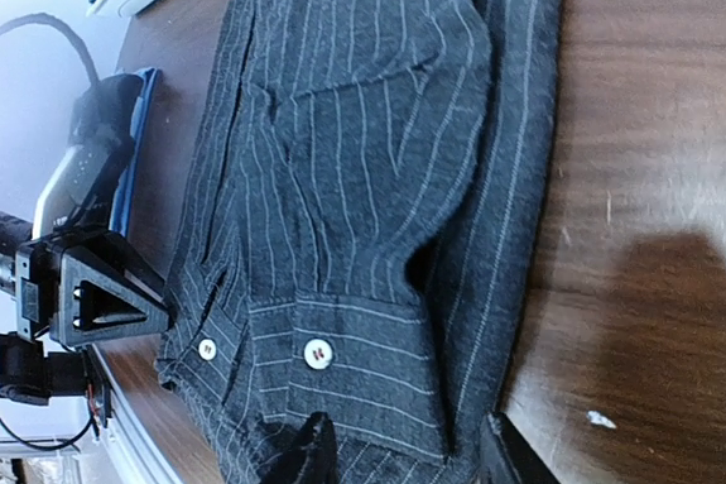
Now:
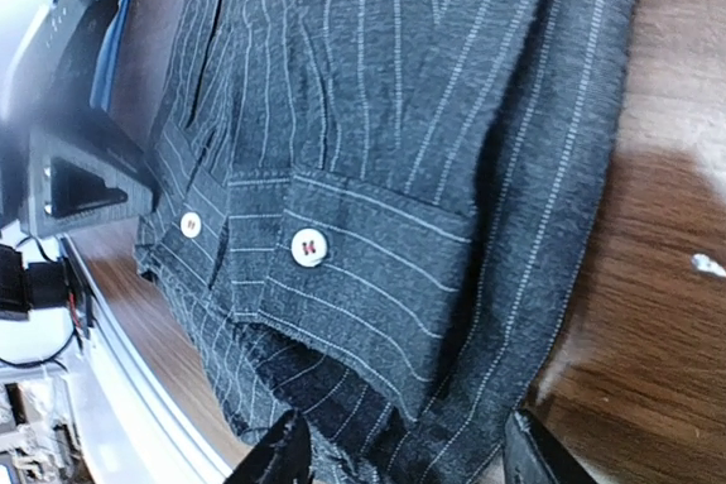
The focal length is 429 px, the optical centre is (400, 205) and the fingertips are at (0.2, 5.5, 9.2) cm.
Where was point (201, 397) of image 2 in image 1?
out of view
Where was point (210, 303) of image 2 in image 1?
[223, 417]
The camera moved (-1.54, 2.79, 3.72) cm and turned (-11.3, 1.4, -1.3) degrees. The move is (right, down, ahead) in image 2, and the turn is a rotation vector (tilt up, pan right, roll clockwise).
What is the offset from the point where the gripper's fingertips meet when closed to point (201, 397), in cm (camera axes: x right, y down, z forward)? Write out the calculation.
Same point in image 1: out of view, so can't triangulate
Depth ≈ 22.1 cm
Right of the camera ≈ -12.0 cm
Down from the camera ≈ 11.5 cm
Offset = (right, down, depth) − fingertips = (-12.0, 11.5, 22.1) − (0.2, 5.5, 9.2) = (-12.2, 6.0, 12.9) cm
Between the fingers? no
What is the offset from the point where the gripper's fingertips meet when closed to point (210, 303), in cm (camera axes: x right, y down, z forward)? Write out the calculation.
Same point in image 1: (223, 417)
Lens distortion: too large to triangulate
Depth ≈ 17.3 cm
Right of the camera ≈ -8.4 cm
Down from the camera ≈ 4.3 cm
Offset = (right, down, depth) − fingertips = (-8.4, 4.3, 17.3) − (0.2, 5.5, 9.2) = (-8.6, -1.2, 8.1) cm
Between the fingers? no
